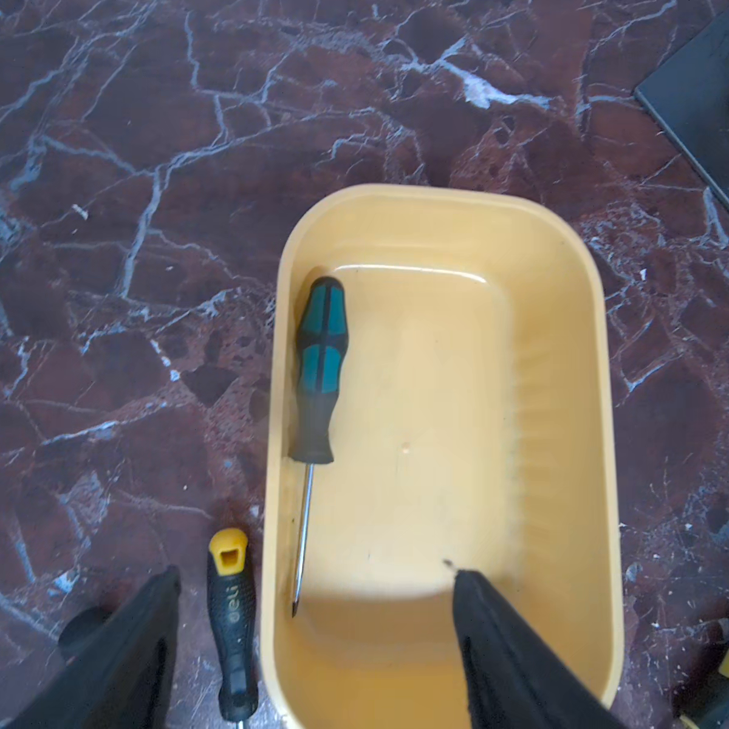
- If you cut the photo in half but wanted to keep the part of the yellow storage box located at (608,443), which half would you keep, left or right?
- Right.
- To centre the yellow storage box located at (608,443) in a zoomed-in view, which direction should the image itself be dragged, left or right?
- Left.
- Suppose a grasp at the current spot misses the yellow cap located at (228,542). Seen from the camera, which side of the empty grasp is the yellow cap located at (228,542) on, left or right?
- Left.
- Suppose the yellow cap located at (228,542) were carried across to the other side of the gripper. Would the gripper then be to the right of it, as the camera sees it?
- No.
